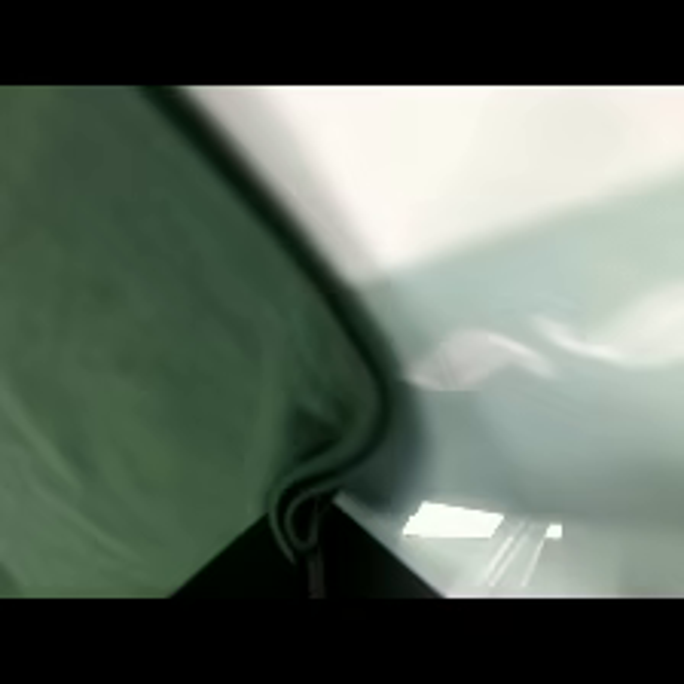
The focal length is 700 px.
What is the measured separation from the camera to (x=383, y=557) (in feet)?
0.49

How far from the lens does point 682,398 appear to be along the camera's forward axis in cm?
11.3

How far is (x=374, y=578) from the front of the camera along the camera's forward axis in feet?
0.45
